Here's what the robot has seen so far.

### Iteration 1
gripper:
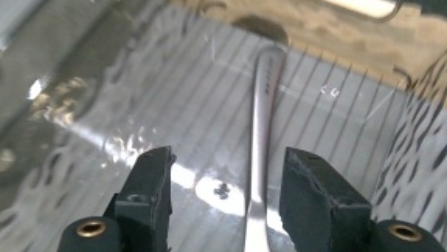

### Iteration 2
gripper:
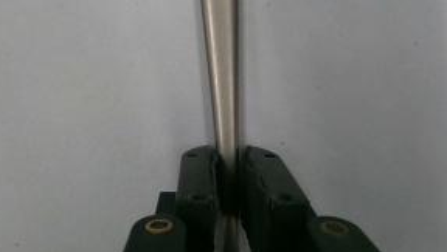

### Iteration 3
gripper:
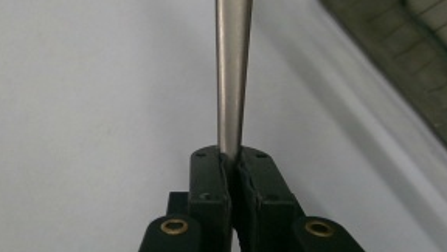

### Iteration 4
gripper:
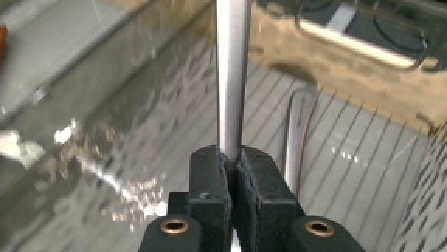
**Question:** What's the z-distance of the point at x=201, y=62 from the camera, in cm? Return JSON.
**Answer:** {"estimate_cm": 21.9}

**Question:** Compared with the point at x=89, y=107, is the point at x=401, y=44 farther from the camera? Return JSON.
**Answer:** {"estimate": true}

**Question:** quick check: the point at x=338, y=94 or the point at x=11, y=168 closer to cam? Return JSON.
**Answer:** {"estimate": "point at x=11, y=168"}

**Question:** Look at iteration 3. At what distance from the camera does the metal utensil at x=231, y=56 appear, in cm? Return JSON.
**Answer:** {"estimate_cm": 8.4}

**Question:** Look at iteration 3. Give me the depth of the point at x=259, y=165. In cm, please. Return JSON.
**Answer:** {"estimate_cm": 9.3}

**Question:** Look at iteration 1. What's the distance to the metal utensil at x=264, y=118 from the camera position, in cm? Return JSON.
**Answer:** {"estimate_cm": 20.4}

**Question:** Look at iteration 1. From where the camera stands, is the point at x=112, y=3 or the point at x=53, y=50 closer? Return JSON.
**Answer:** {"estimate": "point at x=53, y=50"}

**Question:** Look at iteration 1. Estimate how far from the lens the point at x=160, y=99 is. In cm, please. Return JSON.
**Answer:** {"estimate_cm": 21.0}

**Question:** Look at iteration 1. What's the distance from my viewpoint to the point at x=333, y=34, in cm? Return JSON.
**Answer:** {"estimate_cm": 22.6}

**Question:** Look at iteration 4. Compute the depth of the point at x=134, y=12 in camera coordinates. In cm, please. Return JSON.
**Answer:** {"estimate_cm": 18.2}

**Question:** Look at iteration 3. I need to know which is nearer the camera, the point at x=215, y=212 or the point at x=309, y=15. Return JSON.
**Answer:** {"estimate": "point at x=215, y=212"}

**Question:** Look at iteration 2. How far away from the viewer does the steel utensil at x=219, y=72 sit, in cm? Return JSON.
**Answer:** {"estimate_cm": 9.7}

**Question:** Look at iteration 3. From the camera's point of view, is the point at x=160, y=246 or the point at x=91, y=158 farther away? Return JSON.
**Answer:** {"estimate": "point at x=91, y=158"}

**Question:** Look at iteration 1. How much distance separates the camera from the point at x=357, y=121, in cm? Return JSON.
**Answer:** {"estimate_cm": 21.2}

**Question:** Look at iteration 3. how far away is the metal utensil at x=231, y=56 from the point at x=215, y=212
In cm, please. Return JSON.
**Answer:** {"estimate_cm": 3.8}

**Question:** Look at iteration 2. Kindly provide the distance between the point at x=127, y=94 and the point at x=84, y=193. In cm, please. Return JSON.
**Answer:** {"estimate_cm": 3.4}

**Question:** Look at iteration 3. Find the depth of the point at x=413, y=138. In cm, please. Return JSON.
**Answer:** {"estimate_cm": 14.8}

